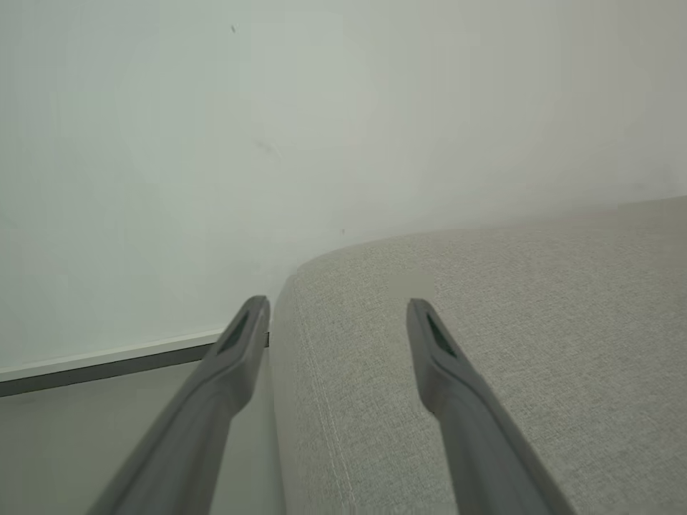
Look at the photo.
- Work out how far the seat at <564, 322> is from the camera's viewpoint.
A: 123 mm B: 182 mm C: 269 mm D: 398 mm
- C
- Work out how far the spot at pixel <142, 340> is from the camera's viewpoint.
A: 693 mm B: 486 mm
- A
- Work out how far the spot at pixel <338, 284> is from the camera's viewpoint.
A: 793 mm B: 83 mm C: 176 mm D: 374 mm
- D
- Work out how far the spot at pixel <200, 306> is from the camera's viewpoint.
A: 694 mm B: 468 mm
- A
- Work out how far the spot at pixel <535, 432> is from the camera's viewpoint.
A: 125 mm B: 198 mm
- B
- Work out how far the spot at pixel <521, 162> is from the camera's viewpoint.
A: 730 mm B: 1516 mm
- A
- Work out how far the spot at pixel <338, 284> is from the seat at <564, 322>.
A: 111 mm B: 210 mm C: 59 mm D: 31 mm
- B
